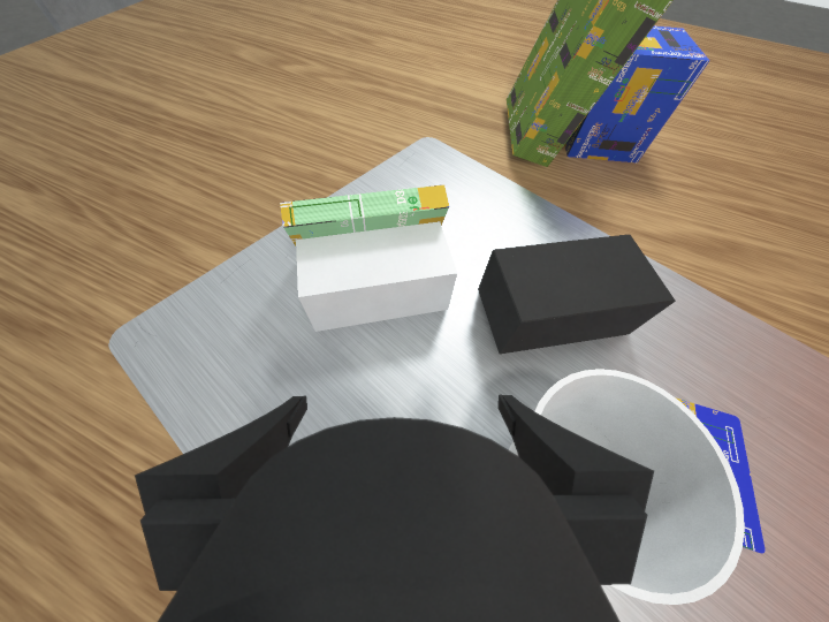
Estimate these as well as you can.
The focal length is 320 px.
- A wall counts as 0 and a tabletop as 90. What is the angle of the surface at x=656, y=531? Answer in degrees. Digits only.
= 10
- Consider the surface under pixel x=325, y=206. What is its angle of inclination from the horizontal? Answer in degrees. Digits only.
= 19
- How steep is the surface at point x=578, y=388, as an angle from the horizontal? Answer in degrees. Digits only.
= 81
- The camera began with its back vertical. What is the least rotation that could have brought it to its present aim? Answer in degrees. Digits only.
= 60
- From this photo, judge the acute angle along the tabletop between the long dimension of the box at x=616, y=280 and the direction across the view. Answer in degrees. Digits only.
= 10
